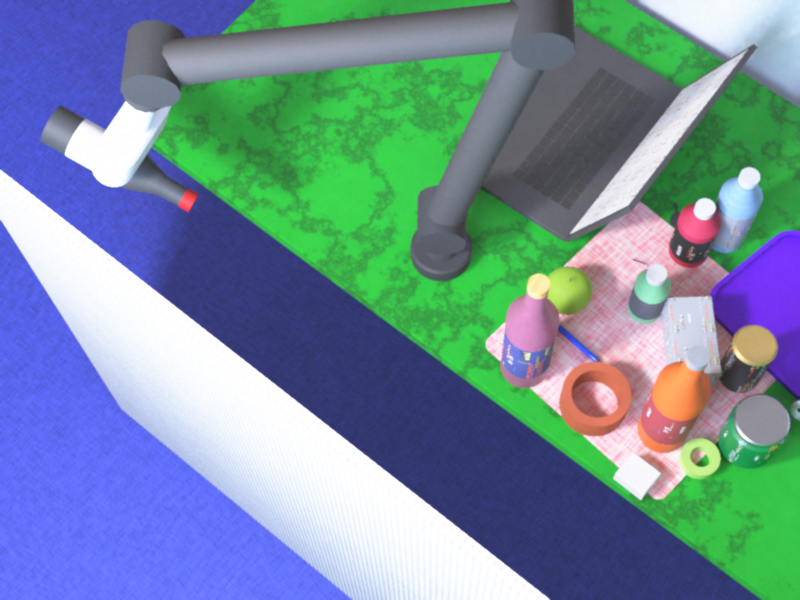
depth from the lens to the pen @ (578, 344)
The camera is 2.06 meters from the pen @ (578, 344).
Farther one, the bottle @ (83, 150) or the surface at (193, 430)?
The surface at (193, 430) is farther.
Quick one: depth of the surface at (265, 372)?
Maybe 3.00 meters.
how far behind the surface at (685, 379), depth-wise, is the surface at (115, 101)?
It's 1.53 meters deeper.
